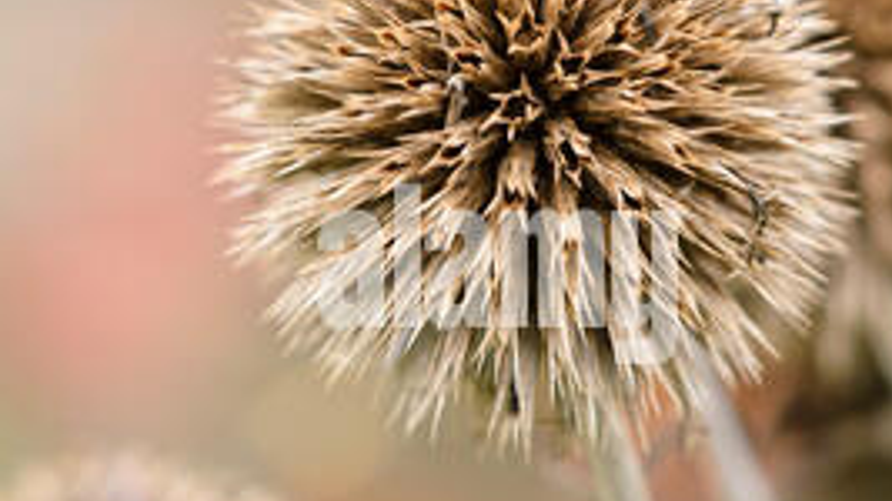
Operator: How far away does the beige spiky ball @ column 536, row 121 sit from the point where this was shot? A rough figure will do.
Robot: 18cm.
